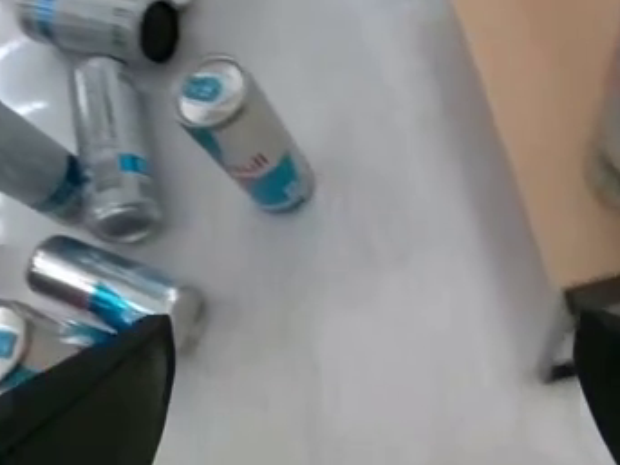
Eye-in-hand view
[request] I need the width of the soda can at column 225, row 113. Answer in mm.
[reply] 46 mm wide.
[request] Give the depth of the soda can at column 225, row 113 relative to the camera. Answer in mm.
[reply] Looks like 341 mm.
